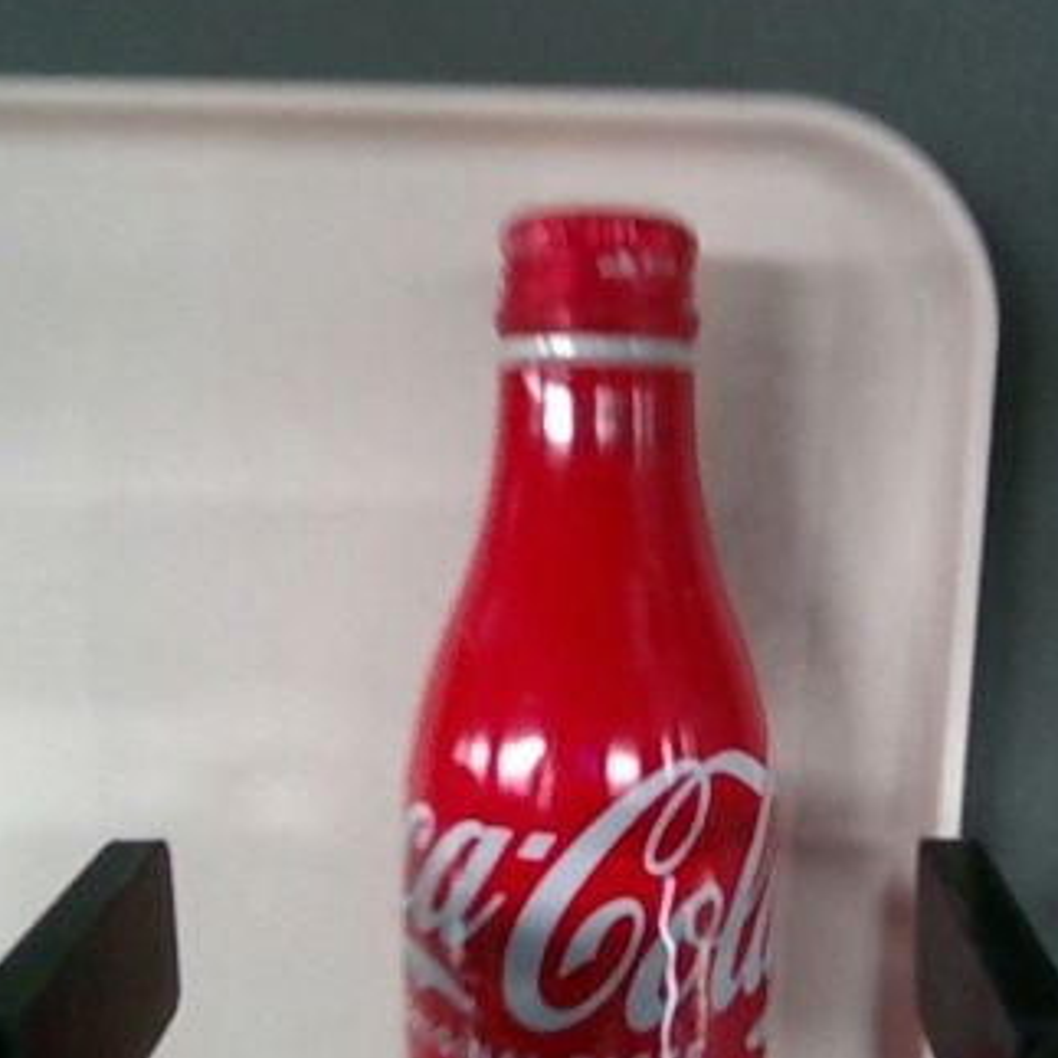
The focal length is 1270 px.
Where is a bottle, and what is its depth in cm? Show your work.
Position in the image: (594, 791)
Edges: (420, 712), (761, 712)
Span in pixels = 761 − 420 = 341 px
Physical span ≈ 4.7 cm
Depth = focal length × physical span ÷ span in pixels = 1270 × 4.7 ÷ 341 = 17.5 cm
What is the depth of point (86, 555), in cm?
22.5
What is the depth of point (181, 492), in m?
0.22
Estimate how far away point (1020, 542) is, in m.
0.20
